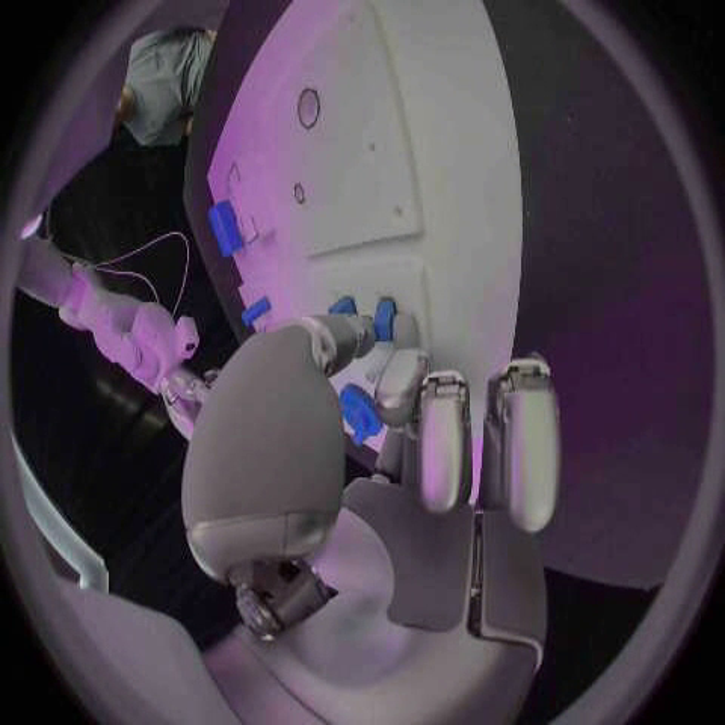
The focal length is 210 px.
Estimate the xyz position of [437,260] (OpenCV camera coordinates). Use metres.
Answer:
(0.039, -0.045, 0.104)

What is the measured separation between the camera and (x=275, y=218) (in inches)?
6.41

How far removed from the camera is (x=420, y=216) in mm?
94

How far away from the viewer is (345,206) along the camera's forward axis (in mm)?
113

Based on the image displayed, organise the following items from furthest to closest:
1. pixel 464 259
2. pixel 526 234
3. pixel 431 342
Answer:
pixel 431 342
pixel 464 259
pixel 526 234

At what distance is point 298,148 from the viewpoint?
4.25 inches

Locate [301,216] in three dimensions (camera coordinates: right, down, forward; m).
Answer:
(-0.051, -0.091, 0.140)

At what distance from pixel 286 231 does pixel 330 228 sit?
0.063m

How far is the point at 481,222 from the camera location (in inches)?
3.15

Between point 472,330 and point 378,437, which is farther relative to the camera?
point 378,437

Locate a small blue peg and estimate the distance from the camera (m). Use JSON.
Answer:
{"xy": [385, 317], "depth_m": 0.122}

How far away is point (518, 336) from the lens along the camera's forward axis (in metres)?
0.094

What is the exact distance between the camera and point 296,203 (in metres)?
0.135

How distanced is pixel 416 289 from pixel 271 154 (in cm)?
14.6

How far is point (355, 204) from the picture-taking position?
108mm

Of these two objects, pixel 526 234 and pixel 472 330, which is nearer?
pixel 526 234

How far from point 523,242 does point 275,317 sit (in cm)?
27.6

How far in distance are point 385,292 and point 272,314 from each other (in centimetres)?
19.9
